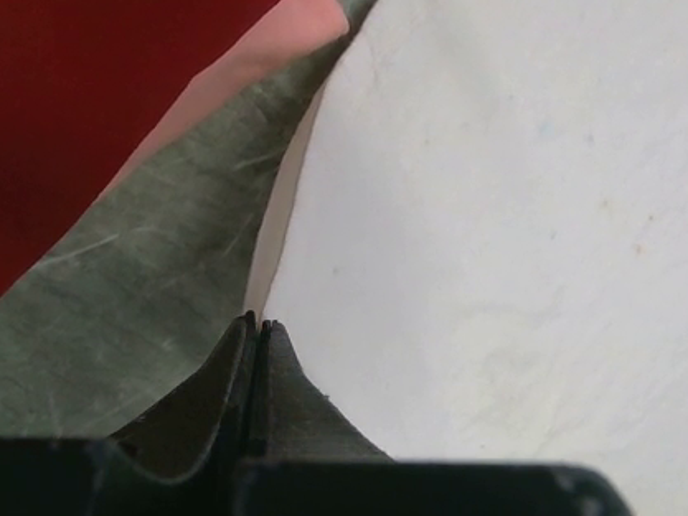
### How far from the camera would you say point column 352, row 294 is in centimetres?
29.1 centimetres

### If I'm looking through this camera, how far away is point column 116, row 389 in centimetres?
23.8 centimetres

### how far between point column 116, row 389 and point column 225, row 206
Use centimetres.
8.1 centimetres

### distance from camera to point column 563, row 37 in centimetres?
30.7 centimetres

### Pick the nearer of point column 332, row 386 and point column 159, row 226.
point column 159, row 226

